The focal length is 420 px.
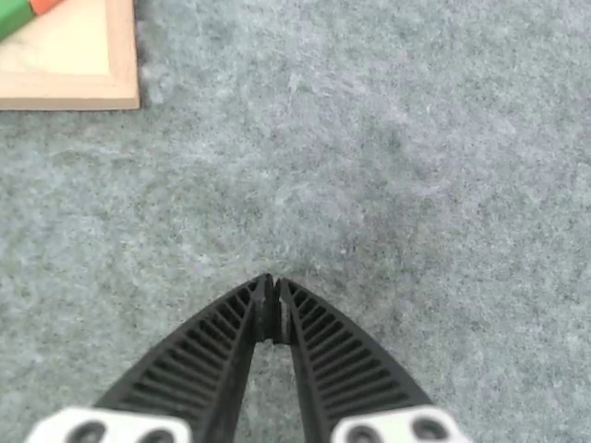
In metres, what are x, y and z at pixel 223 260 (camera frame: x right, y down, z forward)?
(-0.029, 0.014, 0.149)

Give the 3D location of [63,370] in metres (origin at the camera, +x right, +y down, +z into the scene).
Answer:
(-0.073, 0.045, 0.126)

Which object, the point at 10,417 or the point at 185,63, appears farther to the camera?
the point at 185,63

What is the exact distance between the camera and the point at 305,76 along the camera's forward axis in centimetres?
17.9

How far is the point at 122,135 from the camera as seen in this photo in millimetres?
150

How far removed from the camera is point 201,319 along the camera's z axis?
106mm

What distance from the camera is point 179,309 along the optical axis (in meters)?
0.14

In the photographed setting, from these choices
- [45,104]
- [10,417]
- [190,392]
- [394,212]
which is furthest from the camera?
[394,212]

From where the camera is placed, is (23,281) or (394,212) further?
(394,212)

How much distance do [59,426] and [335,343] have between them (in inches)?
2.32

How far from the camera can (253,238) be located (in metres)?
0.15

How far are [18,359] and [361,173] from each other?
0.14m

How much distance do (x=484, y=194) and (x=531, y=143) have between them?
4.3 centimetres

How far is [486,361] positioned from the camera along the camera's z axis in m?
0.17

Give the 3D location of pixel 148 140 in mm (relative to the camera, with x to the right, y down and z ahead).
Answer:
(-57, -30, 152)

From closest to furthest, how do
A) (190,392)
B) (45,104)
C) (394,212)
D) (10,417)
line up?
1. (190,392)
2. (10,417)
3. (45,104)
4. (394,212)

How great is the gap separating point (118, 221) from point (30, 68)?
0.06 metres

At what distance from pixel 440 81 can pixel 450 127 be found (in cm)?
2.4

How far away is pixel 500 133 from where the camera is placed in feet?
0.67

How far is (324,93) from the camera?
0.588 feet

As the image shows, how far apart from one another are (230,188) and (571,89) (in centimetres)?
19.5

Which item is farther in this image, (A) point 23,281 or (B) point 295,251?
(B) point 295,251

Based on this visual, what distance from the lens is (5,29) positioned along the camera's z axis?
14.0 cm
